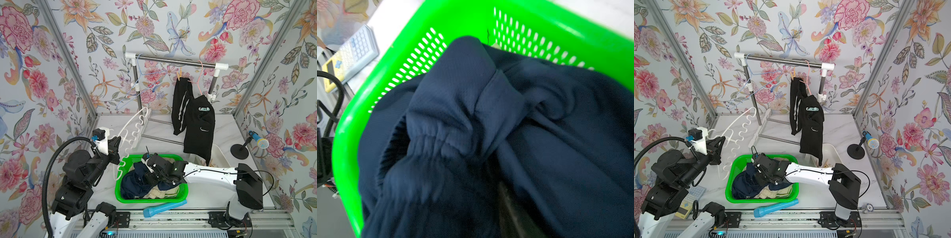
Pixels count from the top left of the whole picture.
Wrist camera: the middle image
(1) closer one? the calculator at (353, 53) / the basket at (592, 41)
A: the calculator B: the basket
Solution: B
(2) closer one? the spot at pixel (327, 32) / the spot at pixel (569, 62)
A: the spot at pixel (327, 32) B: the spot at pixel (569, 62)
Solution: B
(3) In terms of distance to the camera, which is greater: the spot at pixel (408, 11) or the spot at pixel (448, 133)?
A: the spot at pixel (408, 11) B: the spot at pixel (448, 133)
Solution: A
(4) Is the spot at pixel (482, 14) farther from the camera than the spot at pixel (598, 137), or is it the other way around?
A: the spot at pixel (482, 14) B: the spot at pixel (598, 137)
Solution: A
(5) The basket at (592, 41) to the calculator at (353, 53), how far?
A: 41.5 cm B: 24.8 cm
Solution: A
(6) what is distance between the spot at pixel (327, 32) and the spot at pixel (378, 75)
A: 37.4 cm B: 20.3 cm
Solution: A
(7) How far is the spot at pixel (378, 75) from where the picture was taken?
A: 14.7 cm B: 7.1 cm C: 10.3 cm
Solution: A
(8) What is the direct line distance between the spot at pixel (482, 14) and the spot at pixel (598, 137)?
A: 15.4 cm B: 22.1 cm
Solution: A
